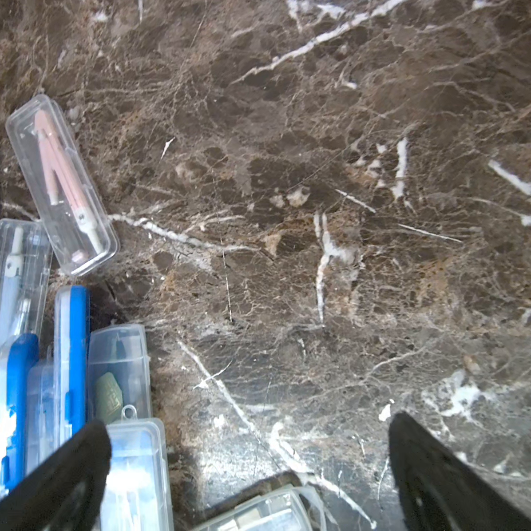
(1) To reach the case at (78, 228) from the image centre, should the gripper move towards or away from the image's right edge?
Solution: Away from.
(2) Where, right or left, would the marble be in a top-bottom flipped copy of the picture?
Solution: Right.
